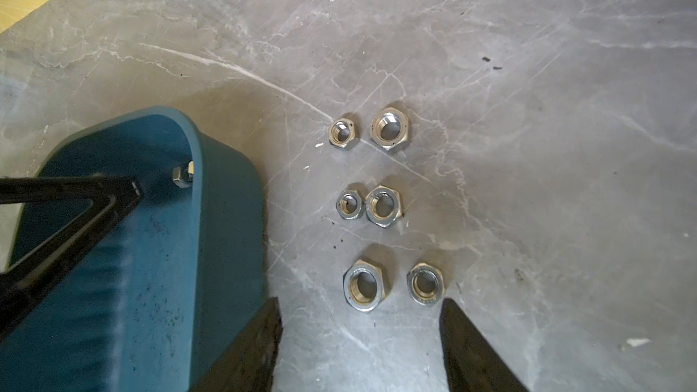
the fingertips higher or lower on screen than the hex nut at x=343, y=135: lower
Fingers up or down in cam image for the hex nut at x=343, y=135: up
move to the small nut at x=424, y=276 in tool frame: right by 4 cm, down by 3 cm, forward by 4 cm
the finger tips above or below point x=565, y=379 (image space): above
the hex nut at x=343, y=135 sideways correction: left by 1 cm
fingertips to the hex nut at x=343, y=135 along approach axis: 11 cm
